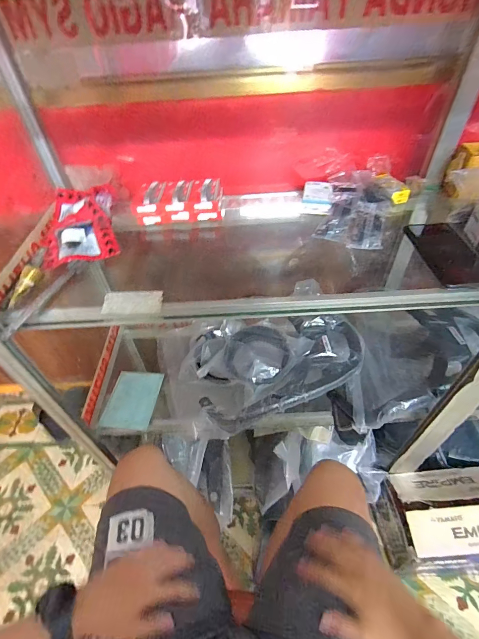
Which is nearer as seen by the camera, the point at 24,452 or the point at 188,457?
the point at 188,457

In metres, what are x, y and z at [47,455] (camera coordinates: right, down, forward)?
(-0.698, 0.492, 1.167)

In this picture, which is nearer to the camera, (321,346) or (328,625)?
(328,625)

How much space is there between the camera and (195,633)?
0.439 meters

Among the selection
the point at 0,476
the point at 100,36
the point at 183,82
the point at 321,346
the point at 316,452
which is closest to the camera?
the point at 100,36

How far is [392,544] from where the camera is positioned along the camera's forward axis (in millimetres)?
878

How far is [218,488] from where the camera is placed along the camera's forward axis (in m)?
0.976

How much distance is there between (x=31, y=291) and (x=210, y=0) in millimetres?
526

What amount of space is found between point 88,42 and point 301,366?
0.712 m

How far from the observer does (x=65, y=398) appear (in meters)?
1.149

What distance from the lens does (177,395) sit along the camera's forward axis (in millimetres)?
778

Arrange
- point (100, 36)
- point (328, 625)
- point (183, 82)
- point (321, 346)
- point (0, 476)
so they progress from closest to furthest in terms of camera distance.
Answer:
point (328, 625) < point (100, 36) < point (183, 82) < point (321, 346) < point (0, 476)

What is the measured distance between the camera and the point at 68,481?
1103mm

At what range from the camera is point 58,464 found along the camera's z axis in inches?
44.97

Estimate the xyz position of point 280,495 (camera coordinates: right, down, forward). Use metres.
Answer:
(0.115, 0.495, 0.902)

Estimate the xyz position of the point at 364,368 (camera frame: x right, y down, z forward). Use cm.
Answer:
(29.7, 11.7, 76.1)

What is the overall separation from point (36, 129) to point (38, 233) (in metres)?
0.187

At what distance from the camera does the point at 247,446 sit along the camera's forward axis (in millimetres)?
1051

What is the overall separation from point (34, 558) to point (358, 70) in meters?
1.460

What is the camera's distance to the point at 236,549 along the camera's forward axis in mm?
937

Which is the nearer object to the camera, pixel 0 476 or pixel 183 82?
pixel 183 82

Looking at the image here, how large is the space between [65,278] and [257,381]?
1.421 feet

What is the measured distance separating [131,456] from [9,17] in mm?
757
